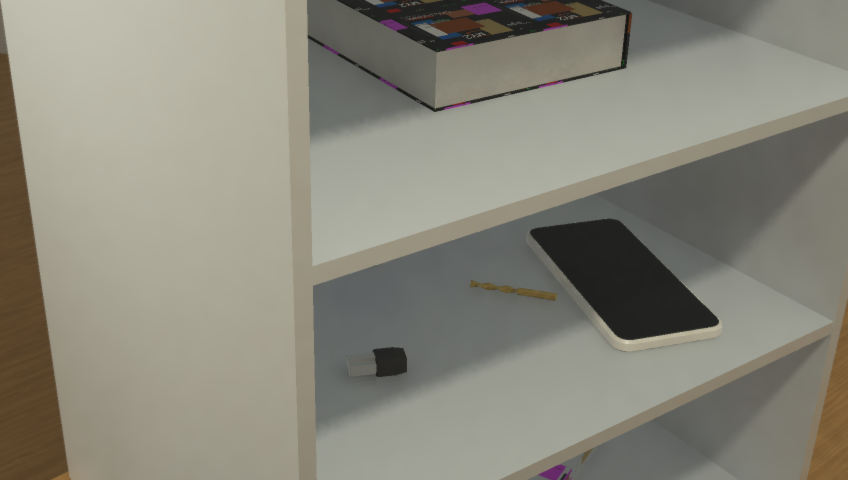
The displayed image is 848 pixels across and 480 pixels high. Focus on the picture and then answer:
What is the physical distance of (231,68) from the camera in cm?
45.2

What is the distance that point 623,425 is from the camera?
0.63 metres

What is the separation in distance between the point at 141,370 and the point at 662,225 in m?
0.38

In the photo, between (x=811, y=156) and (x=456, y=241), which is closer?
(x=811, y=156)

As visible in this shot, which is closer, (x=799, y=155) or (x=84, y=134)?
(x=84, y=134)

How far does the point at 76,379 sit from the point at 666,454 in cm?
41.0

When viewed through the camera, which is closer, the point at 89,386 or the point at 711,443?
the point at 89,386

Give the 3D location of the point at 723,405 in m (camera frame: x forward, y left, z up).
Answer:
(0.823, -0.206, -0.114)

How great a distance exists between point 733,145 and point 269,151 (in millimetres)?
258

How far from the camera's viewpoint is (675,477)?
0.83 metres

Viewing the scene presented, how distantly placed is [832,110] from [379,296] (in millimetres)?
285

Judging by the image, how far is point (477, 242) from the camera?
804 millimetres

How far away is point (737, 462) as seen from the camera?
2.713 ft

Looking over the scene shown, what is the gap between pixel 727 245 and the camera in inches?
30.76

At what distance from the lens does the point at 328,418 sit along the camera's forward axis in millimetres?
628

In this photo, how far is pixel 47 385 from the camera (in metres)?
2.23

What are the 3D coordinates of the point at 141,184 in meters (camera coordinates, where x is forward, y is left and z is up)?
(0.563, 0.133, 0.026)

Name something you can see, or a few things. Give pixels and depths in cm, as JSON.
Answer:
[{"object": "phone", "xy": [622, 285], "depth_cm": 74.2}]
